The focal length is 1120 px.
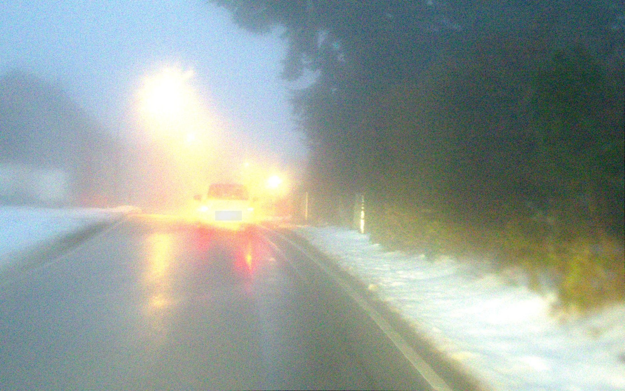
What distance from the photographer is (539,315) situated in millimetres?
11450

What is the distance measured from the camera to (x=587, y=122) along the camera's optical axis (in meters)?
10.1

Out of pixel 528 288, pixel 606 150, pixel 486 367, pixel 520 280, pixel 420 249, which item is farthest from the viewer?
pixel 420 249

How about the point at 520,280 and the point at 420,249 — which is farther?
the point at 420,249

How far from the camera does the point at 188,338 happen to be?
10.6m

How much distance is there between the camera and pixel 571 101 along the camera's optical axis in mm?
9888

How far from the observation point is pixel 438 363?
9.41m

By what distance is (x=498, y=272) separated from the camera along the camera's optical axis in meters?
14.5

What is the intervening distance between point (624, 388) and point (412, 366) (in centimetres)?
175

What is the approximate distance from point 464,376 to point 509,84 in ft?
16.8

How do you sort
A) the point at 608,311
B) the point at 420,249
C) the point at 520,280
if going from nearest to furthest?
the point at 608,311 < the point at 520,280 < the point at 420,249

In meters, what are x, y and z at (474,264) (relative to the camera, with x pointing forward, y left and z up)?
(14.25, -2.09, -0.92)

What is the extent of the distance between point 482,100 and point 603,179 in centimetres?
348

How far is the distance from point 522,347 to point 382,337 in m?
1.50

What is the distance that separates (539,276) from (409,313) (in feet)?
6.73

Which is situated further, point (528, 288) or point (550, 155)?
point (528, 288)

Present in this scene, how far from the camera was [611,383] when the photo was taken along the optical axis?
27.6 feet

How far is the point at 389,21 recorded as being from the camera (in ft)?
116

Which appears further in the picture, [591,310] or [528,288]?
[528,288]

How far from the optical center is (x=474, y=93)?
13.6m

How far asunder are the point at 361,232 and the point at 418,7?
10932 mm

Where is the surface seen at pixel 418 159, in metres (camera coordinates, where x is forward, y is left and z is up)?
(17.97, -1.74, 0.52)

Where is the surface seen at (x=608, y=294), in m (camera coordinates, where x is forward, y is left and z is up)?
(10.66, -2.85, -0.98)
